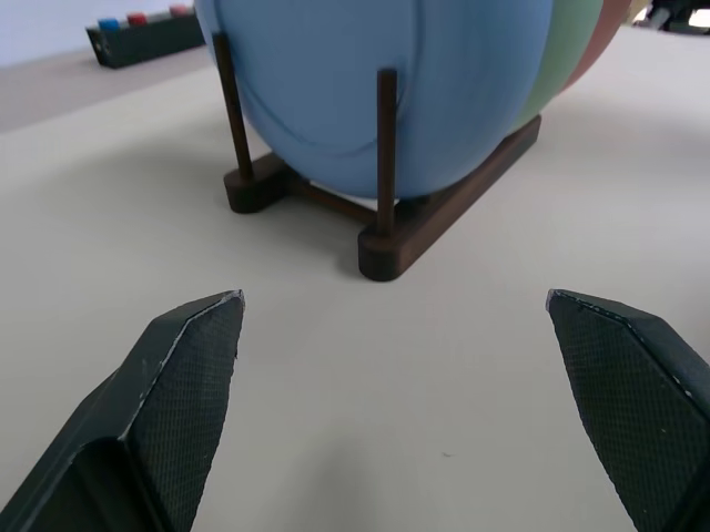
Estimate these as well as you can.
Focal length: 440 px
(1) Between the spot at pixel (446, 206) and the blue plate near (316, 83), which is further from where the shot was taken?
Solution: the spot at pixel (446, 206)
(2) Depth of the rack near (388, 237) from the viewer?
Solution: 21.7 centimetres
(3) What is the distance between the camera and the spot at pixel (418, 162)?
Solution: 20.0 centimetres
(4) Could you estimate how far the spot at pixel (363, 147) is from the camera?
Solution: 20.7 centimetres
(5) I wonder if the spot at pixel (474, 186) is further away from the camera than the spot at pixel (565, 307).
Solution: yes
